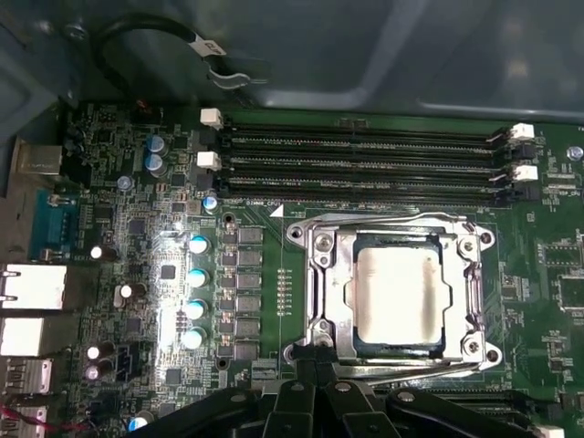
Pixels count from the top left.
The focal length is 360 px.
Input: How long would a straight line from point x=3, y=217 to the pale silver cpu at x=399, y=296 be? Reply in plain English.
Output: Between point x=3, y=217 and the pale silver cpu at x=399, y=296, the distance is 169 mm.
Input: How long would a straight line from point x=504, y=99 to point x=486, y=19 be? Reply in plain English.
Output: Between point x=504, y=99 and point x=486, y=19, the distance is 65 mm.
Input: How long would a straight line from point x=297, y=72 to point x=474, y=253 be? Reply in plain English.
Output: Between point x=297, y=72 and point x=474, y=253, the distance is 120 mm.
Input: How long would a straight line from point x=528, y=335 to point x=544, y=412 be? Reply in plain English.
Output: Between point x=528, y=335 and point x=544, y=412, the distance is 36 mm.
Input: How far from the camera would you say the pale silver cpu at x=399, y=296 is? Reply in plain English.
Output: The photo places the pale silver cpu at x=399, y=296 at a depth of 166 mm.
